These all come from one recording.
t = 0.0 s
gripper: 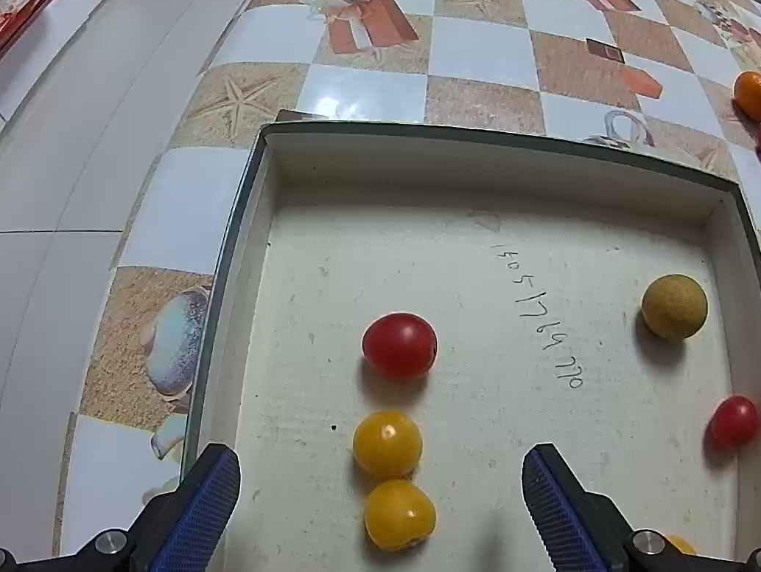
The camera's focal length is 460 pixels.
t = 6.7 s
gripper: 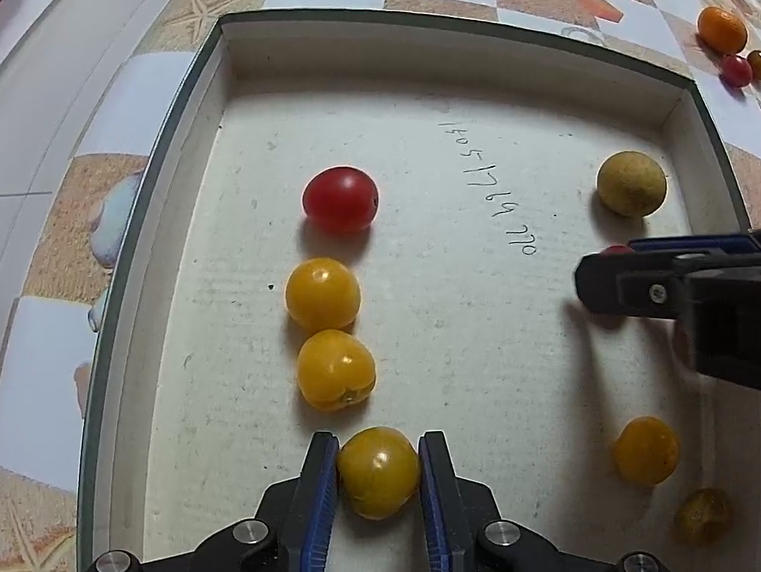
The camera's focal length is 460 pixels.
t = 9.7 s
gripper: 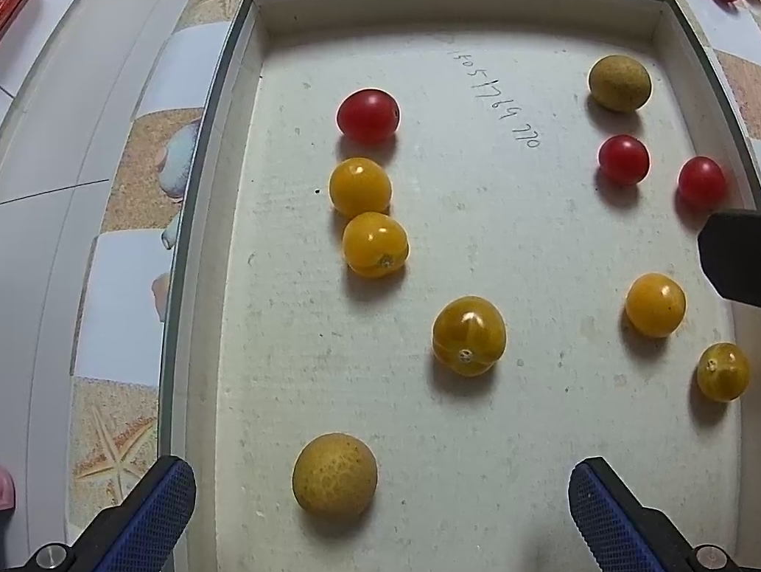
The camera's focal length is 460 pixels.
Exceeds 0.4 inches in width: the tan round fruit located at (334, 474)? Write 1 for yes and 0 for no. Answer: 1
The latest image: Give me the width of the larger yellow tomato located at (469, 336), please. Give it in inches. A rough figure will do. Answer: 1
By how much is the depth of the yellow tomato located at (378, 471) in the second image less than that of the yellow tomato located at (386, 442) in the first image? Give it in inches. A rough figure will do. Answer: 1
